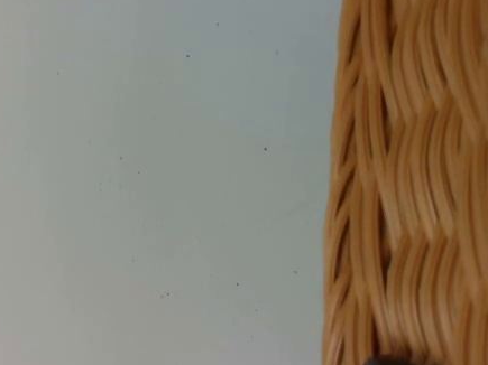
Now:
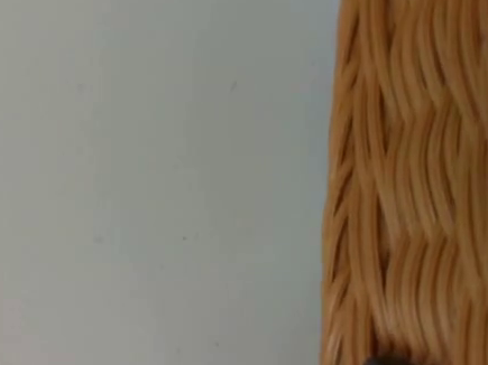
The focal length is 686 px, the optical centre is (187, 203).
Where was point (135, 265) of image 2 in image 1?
[204, 303]
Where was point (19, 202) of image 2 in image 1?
[104, 263]
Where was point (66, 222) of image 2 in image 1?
[143, 274]
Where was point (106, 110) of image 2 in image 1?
[162, 178]
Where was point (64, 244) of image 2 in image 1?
[144, 293]
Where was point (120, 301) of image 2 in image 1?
[196, 334]
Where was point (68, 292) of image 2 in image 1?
[153, 332]
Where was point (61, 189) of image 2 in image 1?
[135, 248]
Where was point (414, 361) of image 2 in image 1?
on the gripper
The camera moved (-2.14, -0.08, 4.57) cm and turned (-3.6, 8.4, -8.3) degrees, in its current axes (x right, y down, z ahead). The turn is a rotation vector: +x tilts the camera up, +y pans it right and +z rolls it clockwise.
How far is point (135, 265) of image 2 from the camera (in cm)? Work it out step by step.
Same point in image 1: (204, 303)
Lens distortion: small
Corrected for the turn = (204, 303) rotated by (3.6, -8.4, 8.3) degrees = (92, 254)
Shift in x = 92 − 135 = -43 px
Pixels from centre = 92 − 187 = -95 px
Depth = (focal length × move right − pixels from centre × move ahead) ÷ shift = (686 × (-2.14) − (-95) × 4.57) ÷ (-43) = (-1468.04 − (-434.15)) ÷ (-43) = -1033.89 ÷ (-43) = 24.0 cm
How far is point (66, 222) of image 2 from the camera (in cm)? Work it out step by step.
Same point in image 1: (143, 274)
Lens distortion: small
Corrected for the turn = (143, 274) rotated by (3.6, -8.4, 8.3) degrees = (34, 217)
Shift in x = 34 − 66 = -32 px
Pixels from centre = 34 − 187 = -153 px
Depth = (focal length × move right − pixels from centre × move ahead) ÷ shift = (686 × (-2.14) − (-153) × 4.57) ÷ (-32) = (-1468.04 − (-699.21)) ÷ (-32) = -768.83 ÷ (-32) = 24.0 cm
